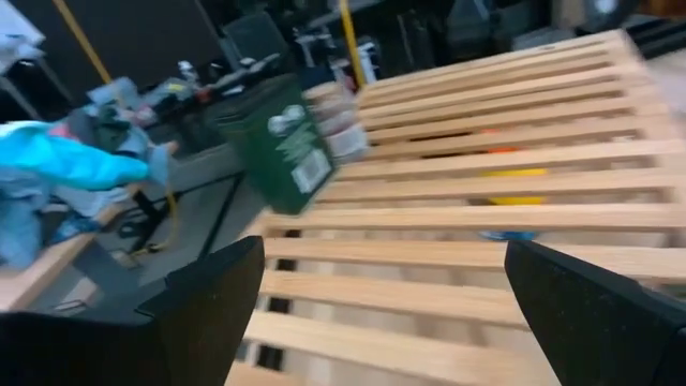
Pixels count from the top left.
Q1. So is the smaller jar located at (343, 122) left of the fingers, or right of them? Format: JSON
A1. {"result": "left"}

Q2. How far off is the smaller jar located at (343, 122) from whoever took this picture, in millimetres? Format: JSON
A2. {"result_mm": 267}

